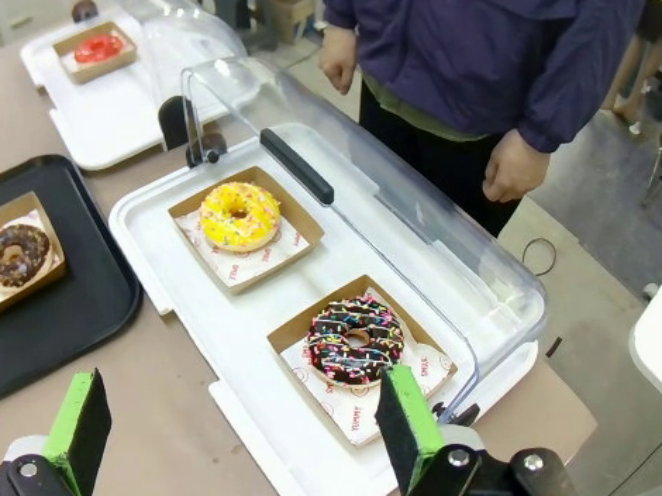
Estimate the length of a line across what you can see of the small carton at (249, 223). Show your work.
Physical size ≈ 13.1 cm
Edges: (197, 256), (292, 197)
Size in pixels = √((292 - 197)² + (256 - 197)²) = 112 px
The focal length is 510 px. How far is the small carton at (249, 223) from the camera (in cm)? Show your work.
Depth = focal length · physical size / size in pixels = 510 · 13.1 / 112 = 59.7 cm
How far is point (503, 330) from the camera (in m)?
0.348
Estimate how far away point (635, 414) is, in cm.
117.4
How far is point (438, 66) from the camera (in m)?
0.591
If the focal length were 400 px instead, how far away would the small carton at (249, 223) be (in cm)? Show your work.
Depth = focal length · physical size / size in pixels = 400 · 13.1 / 112 = 46.8 cm
